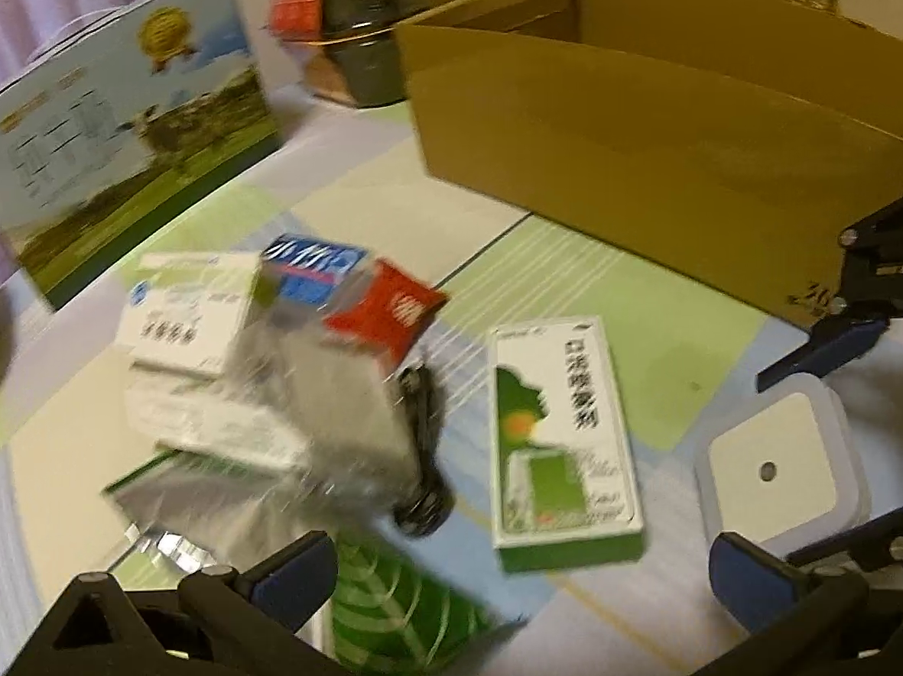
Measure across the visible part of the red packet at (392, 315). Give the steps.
Physical size ≈ 3.8 cm
Edges: (363, 294), (419, 335)
Size in the image = √((419 − 363)² + (335 − 294)²) = 69 px
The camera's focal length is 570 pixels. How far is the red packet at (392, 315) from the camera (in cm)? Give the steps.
Depth = focal length × physical size ÷ size in the image = 570 × 3.8 ÷ 69 = 31.4 cm
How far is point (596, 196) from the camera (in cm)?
31.9
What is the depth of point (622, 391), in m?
0.274
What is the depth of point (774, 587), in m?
0.103
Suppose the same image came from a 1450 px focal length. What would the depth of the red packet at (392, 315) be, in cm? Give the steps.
Depth = focal length × physical size ÷ size in the image = 1450 × 3.8 ÷ 69 = 79.9 cm
